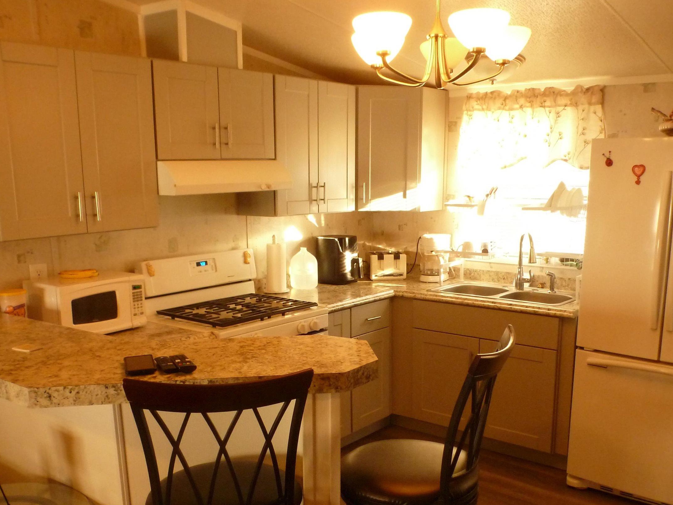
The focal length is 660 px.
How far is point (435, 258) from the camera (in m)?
4.250
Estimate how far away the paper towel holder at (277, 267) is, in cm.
400.7
